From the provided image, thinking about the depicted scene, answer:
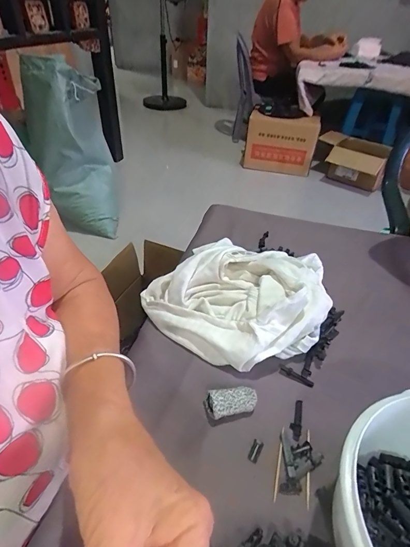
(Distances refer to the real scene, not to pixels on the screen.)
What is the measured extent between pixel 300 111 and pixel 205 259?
1.71 m

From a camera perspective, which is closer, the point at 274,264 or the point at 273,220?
the point at 274,264

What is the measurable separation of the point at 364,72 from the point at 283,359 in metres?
1.84

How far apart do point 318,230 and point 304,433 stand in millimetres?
358

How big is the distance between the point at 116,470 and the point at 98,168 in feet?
4.54

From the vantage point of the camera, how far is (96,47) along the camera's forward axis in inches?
60.64

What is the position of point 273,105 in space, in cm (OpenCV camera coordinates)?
(39.2, -96.4, 187.9)

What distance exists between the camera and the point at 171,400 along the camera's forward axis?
0.32 metres

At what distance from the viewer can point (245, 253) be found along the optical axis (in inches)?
16.28

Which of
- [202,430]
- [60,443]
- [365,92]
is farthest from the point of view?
[365,92]

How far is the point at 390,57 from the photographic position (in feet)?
5.60

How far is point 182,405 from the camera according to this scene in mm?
313

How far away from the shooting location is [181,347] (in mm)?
363

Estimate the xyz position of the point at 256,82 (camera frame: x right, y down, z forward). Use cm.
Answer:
(32.3, -120.0, 204.9)

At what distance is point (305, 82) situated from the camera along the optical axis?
73.77 inches

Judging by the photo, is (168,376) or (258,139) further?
(258,139)

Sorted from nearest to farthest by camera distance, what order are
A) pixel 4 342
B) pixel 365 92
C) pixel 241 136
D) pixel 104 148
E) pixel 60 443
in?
pixel 4 342 < pixel 60 443 < pixel 104 148 < pixel 365 92 < pixel 241 136

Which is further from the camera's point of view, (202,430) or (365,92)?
(365,92)

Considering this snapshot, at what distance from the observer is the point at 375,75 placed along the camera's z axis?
1554 millimetres

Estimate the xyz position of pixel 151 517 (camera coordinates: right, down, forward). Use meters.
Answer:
(-0.026, 0.121, 0.162)

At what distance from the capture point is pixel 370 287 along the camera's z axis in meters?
0.47

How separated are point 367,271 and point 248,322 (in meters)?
0.25

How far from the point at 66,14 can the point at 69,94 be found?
1.730 feet
